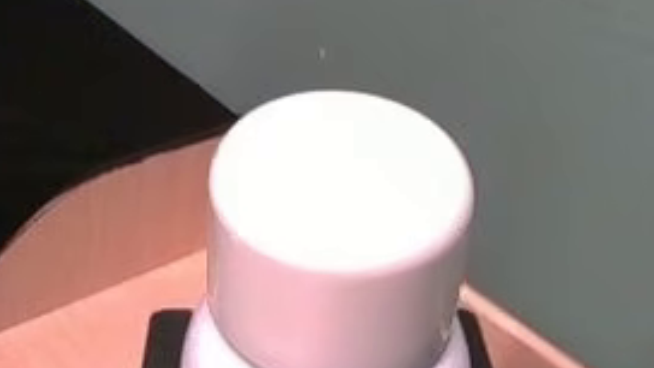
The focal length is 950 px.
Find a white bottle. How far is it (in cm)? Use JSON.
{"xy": [328, 354], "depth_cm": 11.6}
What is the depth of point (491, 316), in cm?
29.8
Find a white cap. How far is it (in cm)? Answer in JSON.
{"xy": [342, 193], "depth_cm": 11.9}
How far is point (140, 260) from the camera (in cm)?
37.5
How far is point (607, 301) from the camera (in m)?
0.461
